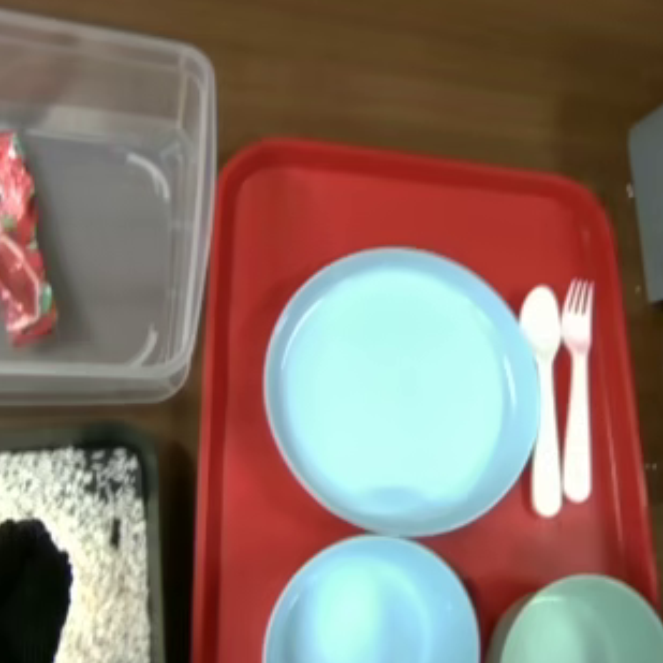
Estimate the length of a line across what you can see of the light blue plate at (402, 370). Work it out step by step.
True size ≈ 18.3 cm
Opposite edges: (267, 392), (537, 392)
Apparent size = 537 - 267 = 270 px
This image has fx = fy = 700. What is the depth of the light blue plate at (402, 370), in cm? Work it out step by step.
Distance = focal length × true size / apparent size = 700 × 18.3 / 270 = 47.4 cm
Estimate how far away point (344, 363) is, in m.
0.454
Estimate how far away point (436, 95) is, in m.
0.548
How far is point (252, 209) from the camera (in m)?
0.468
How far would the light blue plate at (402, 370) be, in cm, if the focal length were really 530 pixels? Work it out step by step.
Distance = focal length × true size / apparent size = 530 × 18.3 / 270 = 35.9 cm
